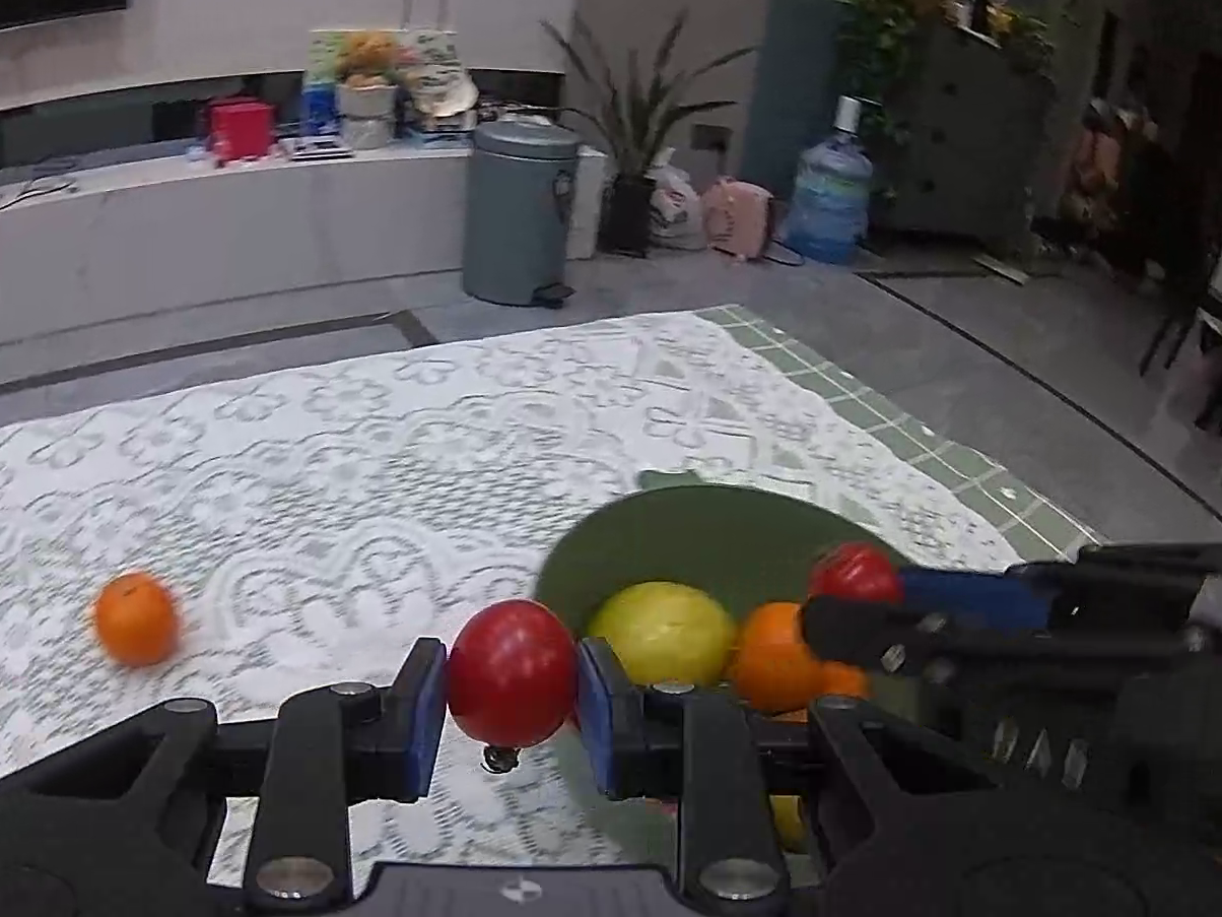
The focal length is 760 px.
(1) Sweeping your eyes across this photo in one direction, from which side, right or left, should you start so that the orange at (x=135, y=612) is seen before the red fruit at (x=513, y=662)?
[A] left
[B] right
Solution: [A] left
(2) Suppose the orange at (x=135, y=612) and the red fruit at (x=513, y=662) switched positions. On which side of the orange at (x=135, y=612) would the red fruit at (x=513, y=662) then be, right or left?
[A] right
[B] left
Solution: [B] left
(3) If the orange at (x=135, y=612) were set centered on the grey bin at (x=524, y=168), would some of the grey bin at (x=524, y=168) still show around it when seen from above?
[A] yes
[B] no
Solution: [A] yes
